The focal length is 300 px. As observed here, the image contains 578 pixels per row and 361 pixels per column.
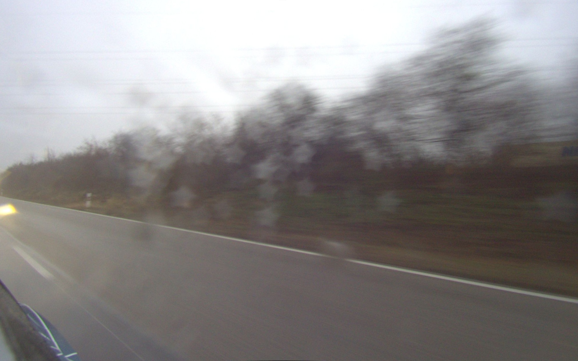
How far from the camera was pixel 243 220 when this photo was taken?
38.1 feet

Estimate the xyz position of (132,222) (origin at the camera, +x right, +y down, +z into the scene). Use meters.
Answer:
(-6.01, 1.65, 11.90)

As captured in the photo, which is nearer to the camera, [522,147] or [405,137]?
[522,147]

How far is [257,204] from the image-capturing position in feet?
41.6

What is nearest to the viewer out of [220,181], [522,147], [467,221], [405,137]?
[467,221]

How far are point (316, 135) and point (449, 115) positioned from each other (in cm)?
562

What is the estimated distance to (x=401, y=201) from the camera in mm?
9076

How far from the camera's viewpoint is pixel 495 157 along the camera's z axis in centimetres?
854

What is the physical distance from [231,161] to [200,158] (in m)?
4.82

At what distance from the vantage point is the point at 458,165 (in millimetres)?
9027

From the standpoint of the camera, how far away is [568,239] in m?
6.13

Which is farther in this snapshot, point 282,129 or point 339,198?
point 282,129

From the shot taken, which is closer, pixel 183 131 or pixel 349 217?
pixel 349 217

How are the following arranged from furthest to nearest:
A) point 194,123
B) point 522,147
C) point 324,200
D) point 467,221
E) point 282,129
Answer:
1. point 194,123
2. point 282,129
3. point 324,200
4. point 522,147
5. point 467,221

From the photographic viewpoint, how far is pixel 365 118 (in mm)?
11254

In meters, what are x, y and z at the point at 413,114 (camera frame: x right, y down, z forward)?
(4.21, -2.05, 9.77)

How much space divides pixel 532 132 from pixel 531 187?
1.47m

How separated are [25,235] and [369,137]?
475 inches

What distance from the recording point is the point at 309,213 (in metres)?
10.4

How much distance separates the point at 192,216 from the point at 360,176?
25.8 feet

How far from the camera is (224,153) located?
16.0 metres

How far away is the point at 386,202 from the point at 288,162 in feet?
17.1

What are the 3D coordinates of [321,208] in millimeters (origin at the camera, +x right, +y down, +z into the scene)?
(1290, 987, 10353)
